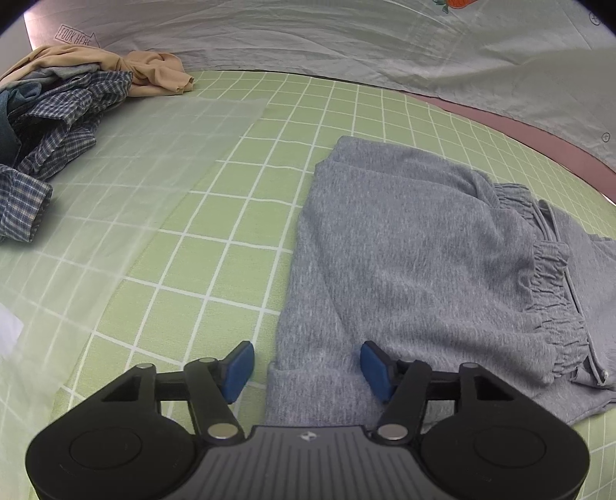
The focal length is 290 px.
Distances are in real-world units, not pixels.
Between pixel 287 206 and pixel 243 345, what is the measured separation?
0.416ft

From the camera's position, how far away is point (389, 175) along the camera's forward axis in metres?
0.22

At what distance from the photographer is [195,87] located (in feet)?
1.16

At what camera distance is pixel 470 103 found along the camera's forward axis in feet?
1.19

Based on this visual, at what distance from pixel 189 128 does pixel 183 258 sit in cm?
19.1

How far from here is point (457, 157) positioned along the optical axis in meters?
0.30

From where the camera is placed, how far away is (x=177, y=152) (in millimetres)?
256

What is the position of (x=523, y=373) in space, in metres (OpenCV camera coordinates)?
(0.134, 0.058, 0.135)

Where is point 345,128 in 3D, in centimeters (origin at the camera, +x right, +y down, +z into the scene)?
(4.4, -17.7, 30.0)

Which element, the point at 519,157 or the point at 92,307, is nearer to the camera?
the point at 92,307

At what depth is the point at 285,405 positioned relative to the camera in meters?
0.13

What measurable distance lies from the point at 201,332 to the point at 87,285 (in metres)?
0.11

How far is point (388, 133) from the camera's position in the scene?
30.4cm

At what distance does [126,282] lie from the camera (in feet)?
0.58

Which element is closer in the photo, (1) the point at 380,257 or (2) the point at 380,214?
(1) the point at 380,257

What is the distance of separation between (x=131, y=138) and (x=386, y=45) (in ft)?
1.31

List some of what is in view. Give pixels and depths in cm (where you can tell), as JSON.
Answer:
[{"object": "plaid shirt", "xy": [50, 127]}, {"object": "tan garment", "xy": [154, 73], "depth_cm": 30.7}, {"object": "green grid mat", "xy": [216, 215], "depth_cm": 21.4}]

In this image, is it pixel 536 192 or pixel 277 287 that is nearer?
pixel 277 287
